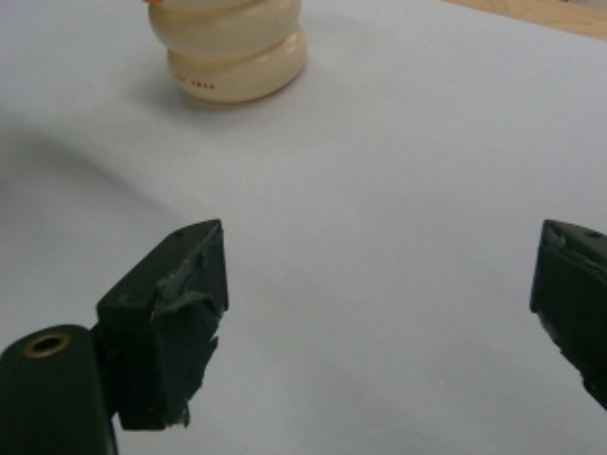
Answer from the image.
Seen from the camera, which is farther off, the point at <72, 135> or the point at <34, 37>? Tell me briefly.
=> the point at <34, 37>
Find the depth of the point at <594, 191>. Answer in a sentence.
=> That's 21.3 centimeters.
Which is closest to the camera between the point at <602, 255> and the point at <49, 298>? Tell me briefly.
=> Should be the point at <602, 255>.
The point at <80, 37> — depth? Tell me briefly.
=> Roughly 40.3 centimeters.
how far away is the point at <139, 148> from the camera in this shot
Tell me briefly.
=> 28.9 centimeters from the camera.
